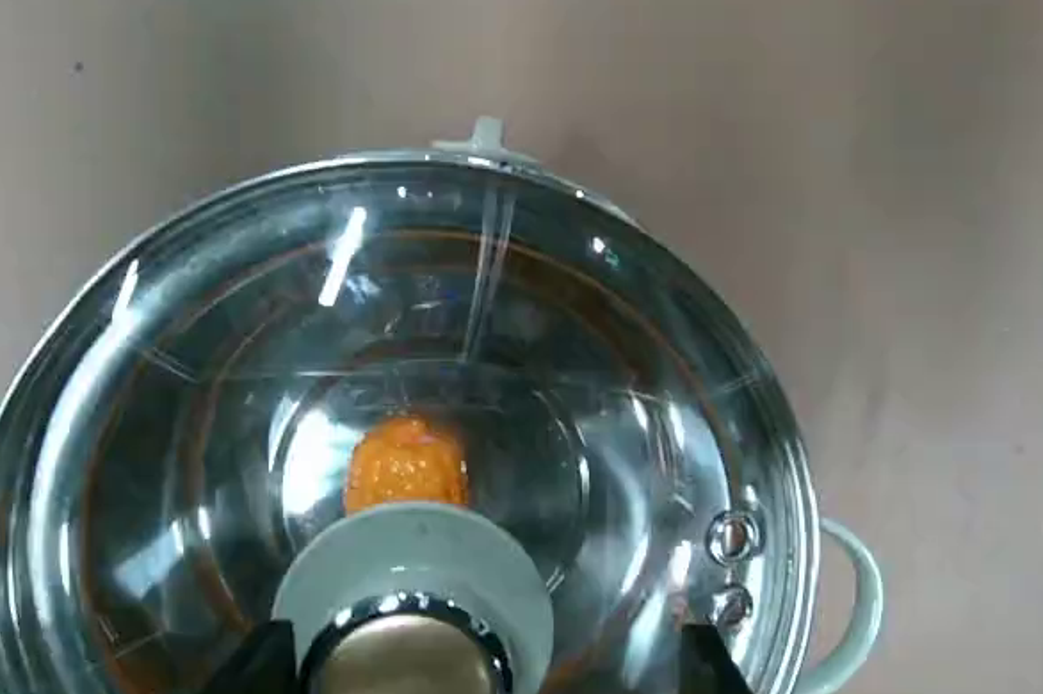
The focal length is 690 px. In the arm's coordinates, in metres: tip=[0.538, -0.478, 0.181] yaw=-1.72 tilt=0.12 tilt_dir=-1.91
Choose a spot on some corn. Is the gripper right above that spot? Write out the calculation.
Corn: pixel (404, 468)
Going straight down, the gripper lands at: (491, 637)
Gap right in the image ≈ -0.024 m
Gap up in the image ≈ 0.022 m
Image right, in the arm's axes = (cos(yaw), sin(yaw)) = (cos(-1.72), sin(-1.72)) = (-0.149, -0.989)
Image up, in the arm's axes = (-sin(yaw), cos(yaw)) = (0.989, -0.149)
Move = gap right · image right + gap up · image up = -0.024 · (-0.149, -0.989) + 0.022 · (0.989, -0.149) = (0.025, 0.020) m
New position = tip + move = (0.538, -0.478) + (0.025, 0.020) = (0.563, -0.458) m
Distance to move = √(0.025² + 0.020²) = 0.032 m
Lined up (within 0.02 m)? 0.032 ≥ 0.02, so no
